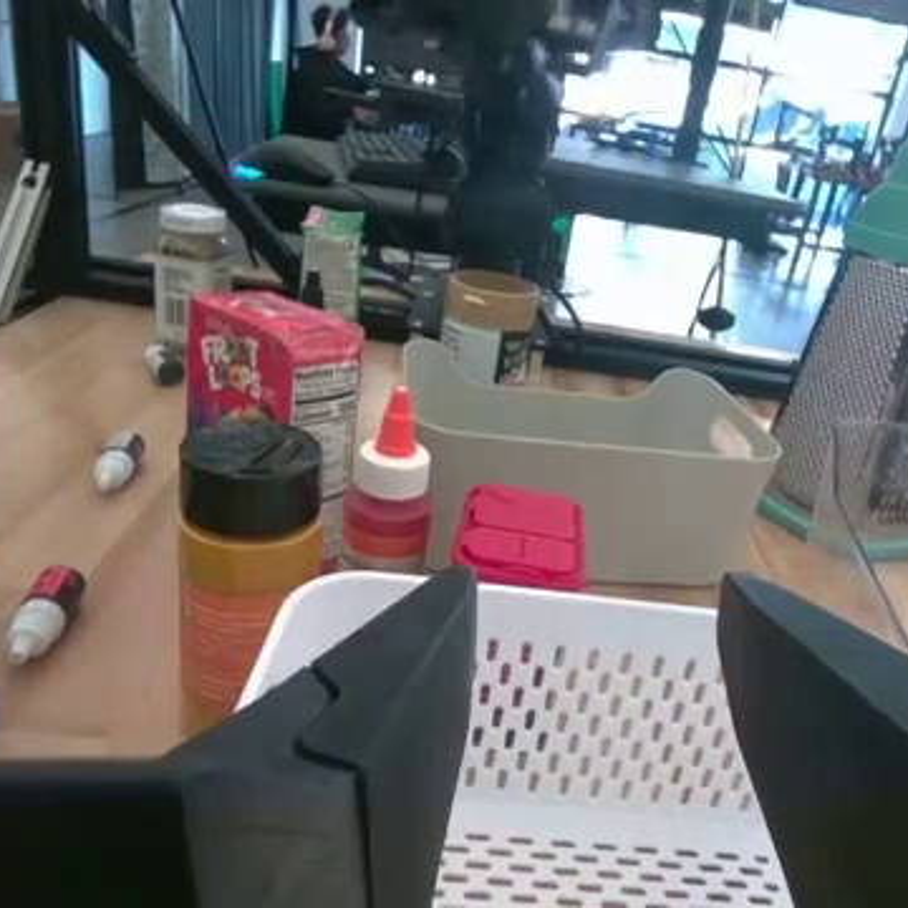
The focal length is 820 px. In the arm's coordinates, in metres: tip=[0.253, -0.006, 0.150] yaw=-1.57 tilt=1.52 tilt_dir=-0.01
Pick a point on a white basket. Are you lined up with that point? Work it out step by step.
White basket: at (571, 735)
Where the gripper would land if it went straight down: below the picture
Offset right in the picture ≈ 0.024 m
Offset up in the picture ≈ 0.123 m
Picture right, in the arm's axes = (cos(yaw), sin(yaw)) = (cos(-1.57), sin(-1.57)) = (0.001, -1.000)
Picture up, in the arm's axes = (-sin(yaw), cos(yaw)) = (1.000, 0.001)
Move = offset right × picture right + offset up × picture up = 0.024 × (0.001, -1.000) + 0.123 × (1.000, 0.001) = (0.123, -0.024) m
Goal = tip + move = (0.253, -0.006) + (0.123, -0.024) = (0.376, -0.030) m
Distance to move = √(0.123² + (-0.024)²) = 0.125 m
Lined up (within 0.02 m)? 0.125 ≥ 0.02, so no
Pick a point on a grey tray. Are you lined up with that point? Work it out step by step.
Grey tray: at (596, 467)
Where the gripper would land if it went straight down: below the picture
Offset right in the picture ≈ 0.034 m
Offset up in the picture ≈ 0.269 m
Picture right, in the arm's axes = (cos(yaw), sin(yaw)) = (cos(-1.57), sin(-1.57)) = (0.001, -1.000)
Picture up, in the arm's axes = (-sin(yaw), cos(yaw)) = (1.000, 0.001)
Move = offset right × picture right + offset up × picture up = 0.034 × (0.001, -1.000) + 0.269 × (1.000, 0.001) = (0.269, -0.034) m
Goal = tip + move = (0.253, -0.006) + (0.269, -0.034) = (0.522, -0.040) m
Distance to move = √(0.269² + (-0.034)²) = 0.271 m
Lined up (within 0.02 m)? 0.271 ≥ 0.02, so no
